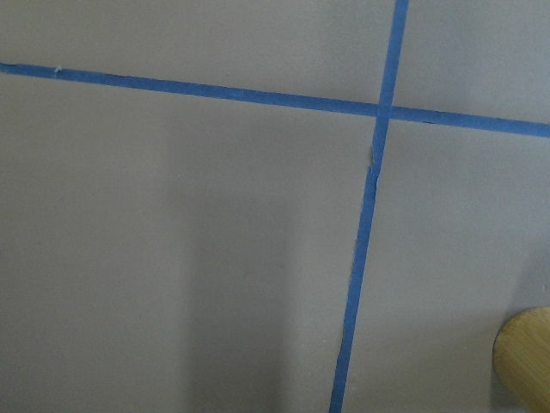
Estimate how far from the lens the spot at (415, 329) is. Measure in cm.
approximately 32.6 cm
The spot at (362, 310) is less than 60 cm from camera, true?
yes
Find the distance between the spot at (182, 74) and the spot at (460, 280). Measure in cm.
approximately 28.6 cm
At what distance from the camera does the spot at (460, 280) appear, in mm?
approximately 319 mm
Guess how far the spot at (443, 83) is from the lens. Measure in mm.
approximately 312 mm
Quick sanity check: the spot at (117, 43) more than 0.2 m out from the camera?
yes
